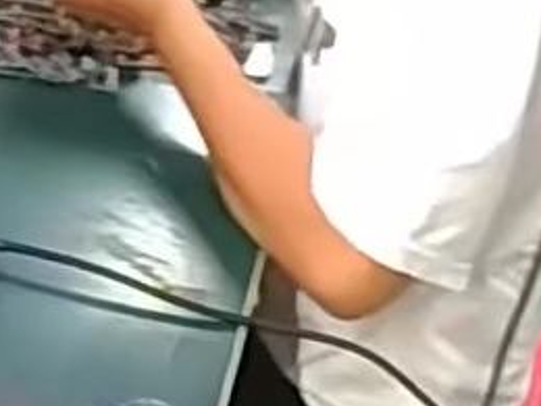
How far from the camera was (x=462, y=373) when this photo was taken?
0.92m

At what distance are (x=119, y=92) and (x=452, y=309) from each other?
0.28m

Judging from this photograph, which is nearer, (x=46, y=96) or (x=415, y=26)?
(x=415, y=26)

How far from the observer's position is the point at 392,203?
72.9cm

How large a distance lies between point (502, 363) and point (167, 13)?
0.36 metres

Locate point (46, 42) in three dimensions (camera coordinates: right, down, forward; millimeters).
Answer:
(-163, -117, 917)

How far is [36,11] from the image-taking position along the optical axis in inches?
36.62

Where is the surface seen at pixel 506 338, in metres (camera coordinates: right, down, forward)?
(0.171, 0.098, 0.940)

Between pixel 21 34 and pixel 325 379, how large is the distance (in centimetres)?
33.2

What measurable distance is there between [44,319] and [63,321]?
0.01m

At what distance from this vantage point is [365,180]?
0.74m

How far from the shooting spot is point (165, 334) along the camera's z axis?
2.358 ft

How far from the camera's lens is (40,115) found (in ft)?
2.87

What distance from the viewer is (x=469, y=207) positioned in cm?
74.5

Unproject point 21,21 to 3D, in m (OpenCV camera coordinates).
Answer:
(-0.183, -0.133, 0.924)

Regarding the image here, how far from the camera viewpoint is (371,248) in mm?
730

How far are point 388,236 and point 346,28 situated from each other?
162mm

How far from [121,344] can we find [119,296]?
34mm

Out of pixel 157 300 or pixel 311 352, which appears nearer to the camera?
pixel 157 300

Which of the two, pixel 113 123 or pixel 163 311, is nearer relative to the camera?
pixel 163 311

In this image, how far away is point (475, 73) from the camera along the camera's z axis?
2.429 ft
